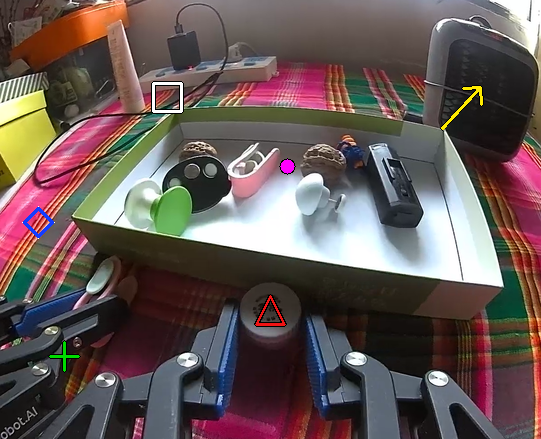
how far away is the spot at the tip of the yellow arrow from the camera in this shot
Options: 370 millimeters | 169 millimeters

169 millimeters

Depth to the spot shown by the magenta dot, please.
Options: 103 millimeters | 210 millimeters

210 millimeters

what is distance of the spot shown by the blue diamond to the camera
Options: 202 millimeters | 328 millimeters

202 millimeters

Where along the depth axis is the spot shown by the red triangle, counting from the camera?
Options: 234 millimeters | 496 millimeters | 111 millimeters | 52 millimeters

111 millimeters

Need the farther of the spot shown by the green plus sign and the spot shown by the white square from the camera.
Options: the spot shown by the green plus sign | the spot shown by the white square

the spot shown by the white square

